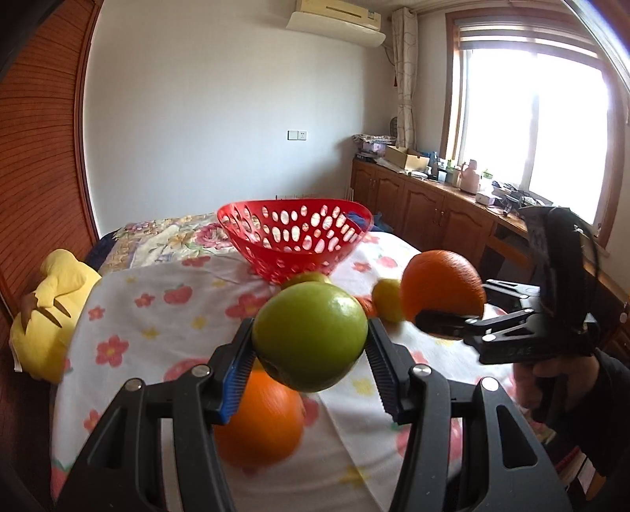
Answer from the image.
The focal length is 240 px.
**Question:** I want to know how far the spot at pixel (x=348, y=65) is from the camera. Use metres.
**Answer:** Approx. 1.67 meters

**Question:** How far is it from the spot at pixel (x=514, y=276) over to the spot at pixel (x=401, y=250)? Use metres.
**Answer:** Approx. 1.15 meters

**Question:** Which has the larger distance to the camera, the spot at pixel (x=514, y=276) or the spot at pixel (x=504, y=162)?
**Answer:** The spot at pixel (x=504, y=162)

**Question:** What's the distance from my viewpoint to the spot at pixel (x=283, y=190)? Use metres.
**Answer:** Approx. 2.16 meters

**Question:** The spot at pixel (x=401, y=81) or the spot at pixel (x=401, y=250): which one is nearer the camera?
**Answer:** The spot at pixel (x=401, y=250)

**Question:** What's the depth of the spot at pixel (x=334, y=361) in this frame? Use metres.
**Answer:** Approx. 0.09 meters

